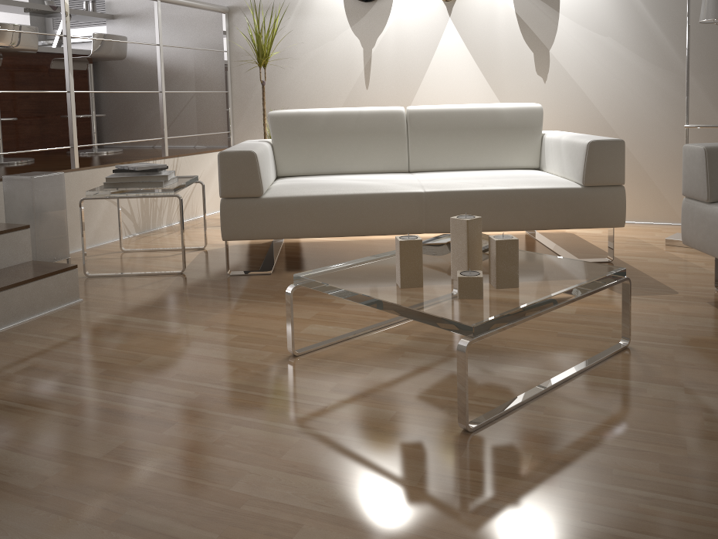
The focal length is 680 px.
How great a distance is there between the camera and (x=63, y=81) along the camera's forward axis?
5.03 metres

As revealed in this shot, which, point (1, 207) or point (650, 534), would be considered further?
point (1, 207)

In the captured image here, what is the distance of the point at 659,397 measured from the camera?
1804mm

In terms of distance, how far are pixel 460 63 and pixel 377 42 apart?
60 centimetres

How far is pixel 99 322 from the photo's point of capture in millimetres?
2519

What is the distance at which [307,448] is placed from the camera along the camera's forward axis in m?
1.61

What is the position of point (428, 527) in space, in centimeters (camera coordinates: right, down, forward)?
(13, 46, 132)

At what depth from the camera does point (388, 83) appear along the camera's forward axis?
14.5 feet

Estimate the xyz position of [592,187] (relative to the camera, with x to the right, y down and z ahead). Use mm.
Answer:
(1021, -357, 2938)

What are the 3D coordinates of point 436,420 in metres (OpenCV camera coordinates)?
(0.19, 0.36, 1.72)

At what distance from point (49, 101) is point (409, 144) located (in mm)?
3038

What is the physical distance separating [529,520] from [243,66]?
416 centimetres

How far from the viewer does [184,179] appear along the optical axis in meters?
3.42

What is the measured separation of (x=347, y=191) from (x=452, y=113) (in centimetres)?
91

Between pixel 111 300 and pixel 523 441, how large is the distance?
182 centimetres

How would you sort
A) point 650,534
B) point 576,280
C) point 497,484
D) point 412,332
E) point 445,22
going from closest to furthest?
point 650,534
point 497,484
point 576,280
point 412,332
point 445,22

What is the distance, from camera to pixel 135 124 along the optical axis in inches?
210

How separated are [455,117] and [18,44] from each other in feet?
8.82

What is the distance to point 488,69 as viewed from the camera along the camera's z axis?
4147mm

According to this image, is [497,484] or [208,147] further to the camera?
[208,147]

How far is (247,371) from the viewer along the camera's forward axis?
2046 millimetres

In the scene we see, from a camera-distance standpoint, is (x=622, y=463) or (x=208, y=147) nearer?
(x=622, y=463)

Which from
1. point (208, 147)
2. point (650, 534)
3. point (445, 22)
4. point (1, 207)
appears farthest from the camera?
point (208, 147)
